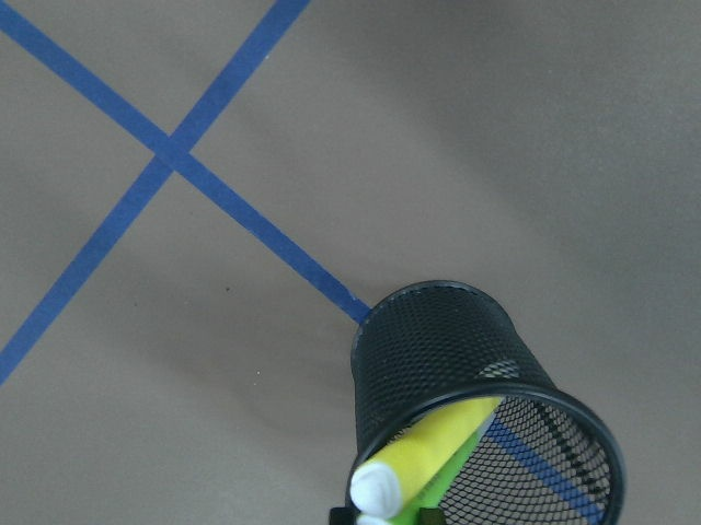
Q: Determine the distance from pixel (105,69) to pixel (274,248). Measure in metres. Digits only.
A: 0.102
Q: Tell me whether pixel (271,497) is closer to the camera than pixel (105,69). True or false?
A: False.
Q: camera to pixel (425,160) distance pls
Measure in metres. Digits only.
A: 0.223
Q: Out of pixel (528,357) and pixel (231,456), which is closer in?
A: pixel (528,357)
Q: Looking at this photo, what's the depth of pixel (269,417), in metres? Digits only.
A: 0.264
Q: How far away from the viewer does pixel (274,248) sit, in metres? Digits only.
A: 0.235
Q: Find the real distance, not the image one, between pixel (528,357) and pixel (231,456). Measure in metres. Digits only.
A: 0.169
